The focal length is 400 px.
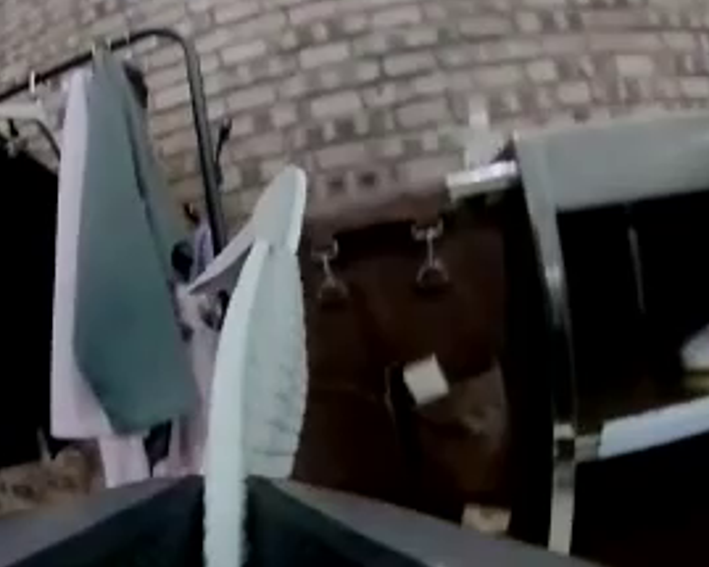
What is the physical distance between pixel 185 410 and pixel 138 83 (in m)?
0.58

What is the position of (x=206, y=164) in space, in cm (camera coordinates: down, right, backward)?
(-20.0, -23.7, -61.2)

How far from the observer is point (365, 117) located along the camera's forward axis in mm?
836

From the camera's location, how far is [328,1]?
2.720 feet

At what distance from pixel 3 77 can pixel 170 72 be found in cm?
61.6

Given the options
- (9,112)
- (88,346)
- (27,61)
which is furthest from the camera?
(27,61)

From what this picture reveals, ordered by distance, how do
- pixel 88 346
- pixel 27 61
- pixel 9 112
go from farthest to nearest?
pixel 27 61
pixel 9 112
pixel 88 346

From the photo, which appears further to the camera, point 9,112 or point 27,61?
point 27,61

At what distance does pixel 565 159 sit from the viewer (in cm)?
37.4

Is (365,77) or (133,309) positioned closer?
(133,309)

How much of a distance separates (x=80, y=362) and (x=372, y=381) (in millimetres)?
327

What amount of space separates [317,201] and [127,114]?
44.6 cm

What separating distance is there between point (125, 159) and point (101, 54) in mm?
174

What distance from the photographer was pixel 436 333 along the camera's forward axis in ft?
1.38

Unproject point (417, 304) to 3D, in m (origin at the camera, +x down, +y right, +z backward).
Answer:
(0.021, 0.065, -0.420)

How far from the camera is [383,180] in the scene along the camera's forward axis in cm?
83.9

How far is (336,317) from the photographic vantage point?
1.402ft

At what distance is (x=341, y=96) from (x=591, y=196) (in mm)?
616

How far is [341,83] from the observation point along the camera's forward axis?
2.736 feet

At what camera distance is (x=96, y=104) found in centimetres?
39.9

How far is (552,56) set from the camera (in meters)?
0.84

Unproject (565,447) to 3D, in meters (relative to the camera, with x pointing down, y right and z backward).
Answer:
(0.155, 0.211, -0.378)

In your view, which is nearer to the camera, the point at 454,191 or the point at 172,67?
the point at 454,191
